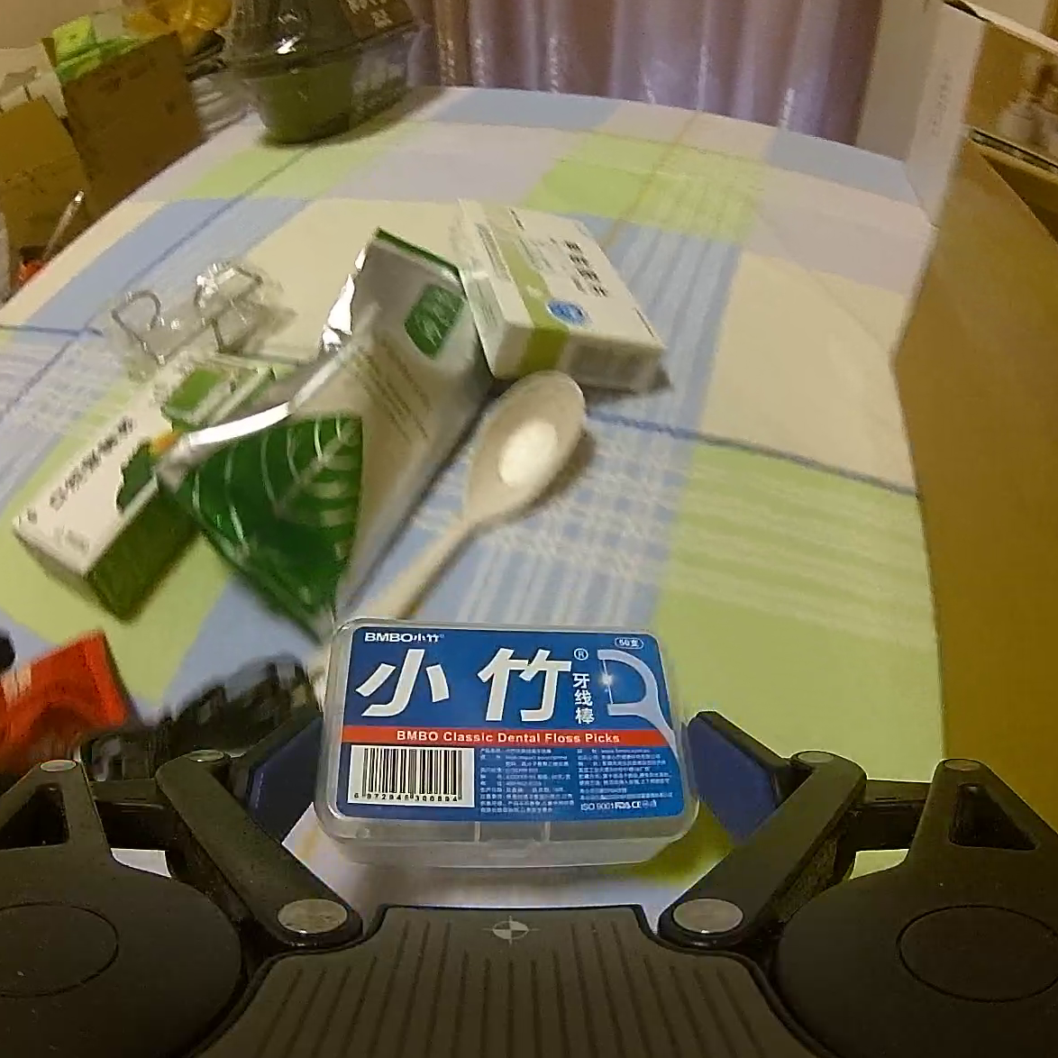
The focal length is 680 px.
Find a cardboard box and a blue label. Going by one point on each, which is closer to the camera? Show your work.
Cardboard box: at (132, 122), depth ~ 89.4 cm
Blue label: at (458, 724), depth ~ 12.1 cm
Comparison: 12.1 < 89.4
Closer to the camera: blue label
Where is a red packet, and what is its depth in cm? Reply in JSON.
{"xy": [27, 719], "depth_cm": 17.0}
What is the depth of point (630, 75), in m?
1.153
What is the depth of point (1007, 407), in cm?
16.3
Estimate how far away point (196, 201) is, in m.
0.432
